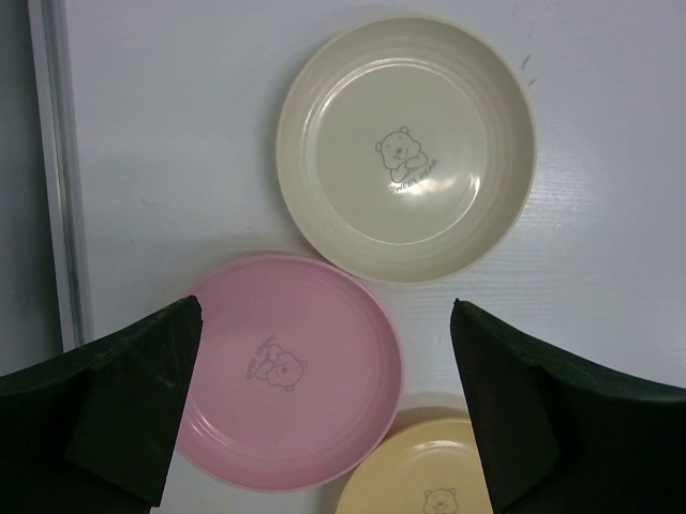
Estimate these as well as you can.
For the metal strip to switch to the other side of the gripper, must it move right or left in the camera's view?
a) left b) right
b)
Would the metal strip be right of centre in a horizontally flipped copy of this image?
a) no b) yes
b)
